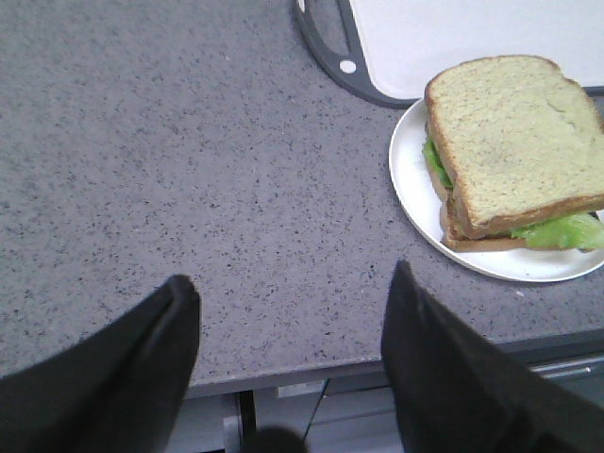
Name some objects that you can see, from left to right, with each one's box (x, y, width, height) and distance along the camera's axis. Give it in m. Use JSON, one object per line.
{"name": "white cutting board", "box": [349, 0, 255, 99], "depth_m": 0.449}
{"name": "white plate", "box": [389, 100, 215, 182], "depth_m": 0.370}
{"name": "sandwich", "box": [423, 55, 181, 197], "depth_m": 0.316}

